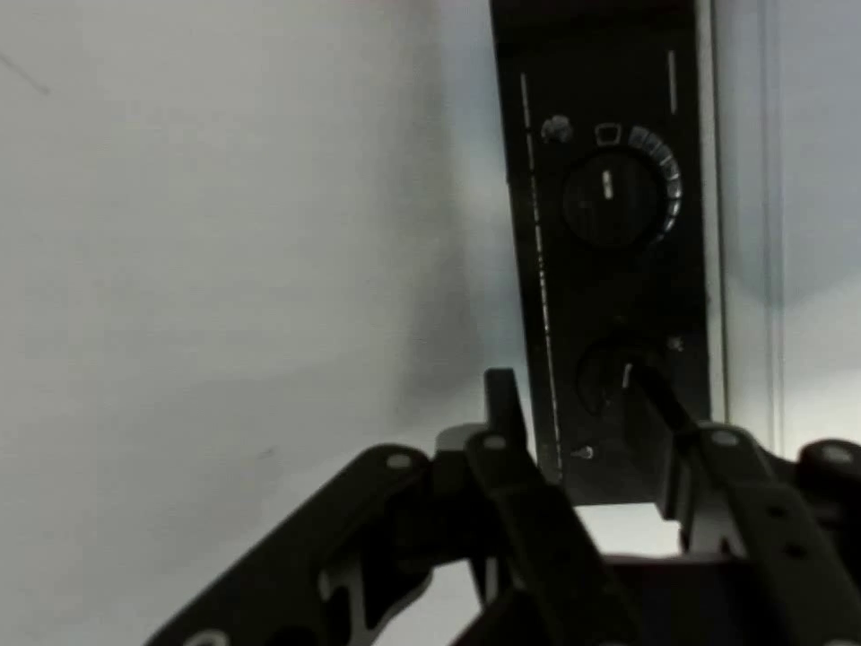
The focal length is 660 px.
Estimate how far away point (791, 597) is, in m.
0.077
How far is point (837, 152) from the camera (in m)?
0.168
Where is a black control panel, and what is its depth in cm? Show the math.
Position in the image: (613, 277)
Edge pixels: (516, 256), (703, 240)
Apparent size = sqrt((703 - 516)**2 + (256 - 240)**2) = 188 px
Actual size ~ 4.9 cm
Depth = focal length * actual size / apparent size = 660 * 4.9 / 188 = 17.2 cm
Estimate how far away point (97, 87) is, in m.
0.102
